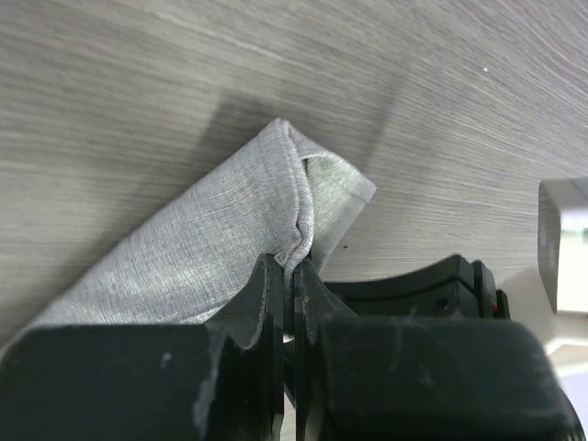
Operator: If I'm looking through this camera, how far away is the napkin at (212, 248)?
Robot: 16.1 centimetres.
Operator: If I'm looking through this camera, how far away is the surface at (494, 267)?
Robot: 37.6 centimetres.
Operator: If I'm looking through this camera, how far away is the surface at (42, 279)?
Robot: 15.4 centimetres.
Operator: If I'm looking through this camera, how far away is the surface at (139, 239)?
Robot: 16.0 centimetres.
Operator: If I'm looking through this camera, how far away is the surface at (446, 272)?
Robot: 15.4 centimetres.
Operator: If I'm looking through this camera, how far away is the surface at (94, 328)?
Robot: 3.4 centimetres.
